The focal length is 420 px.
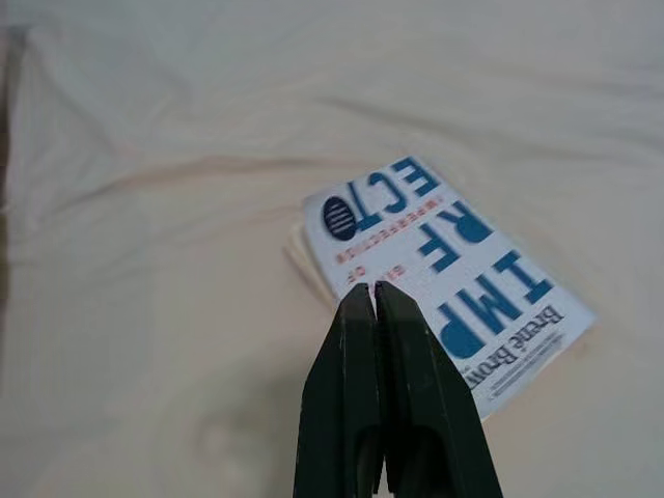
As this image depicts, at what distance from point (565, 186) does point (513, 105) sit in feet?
0.34

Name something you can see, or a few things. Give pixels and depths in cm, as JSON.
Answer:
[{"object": "white book", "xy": [442, 266], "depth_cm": 31.4}]

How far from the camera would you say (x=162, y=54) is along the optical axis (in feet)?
1.72

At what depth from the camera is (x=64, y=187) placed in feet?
1.43

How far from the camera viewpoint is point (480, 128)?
0.40 m

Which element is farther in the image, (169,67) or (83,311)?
(169,67)

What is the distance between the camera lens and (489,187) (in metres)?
0.36

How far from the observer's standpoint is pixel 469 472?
0.06 meters

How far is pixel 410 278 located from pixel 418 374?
23.9 centimetres

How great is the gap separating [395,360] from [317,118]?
15.22 inches

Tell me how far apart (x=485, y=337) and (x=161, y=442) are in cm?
24.2

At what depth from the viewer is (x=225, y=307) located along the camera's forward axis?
0.35m

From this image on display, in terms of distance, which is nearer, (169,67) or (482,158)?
(482,158)

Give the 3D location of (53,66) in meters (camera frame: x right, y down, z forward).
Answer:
(-0.359, -0.226, 0.538)

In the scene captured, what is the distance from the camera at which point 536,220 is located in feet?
1.12

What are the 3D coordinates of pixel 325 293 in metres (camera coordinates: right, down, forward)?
(-0.006, 0.040, 0.334)

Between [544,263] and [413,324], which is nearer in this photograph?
[413,324]

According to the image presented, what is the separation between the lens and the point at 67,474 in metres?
0.30
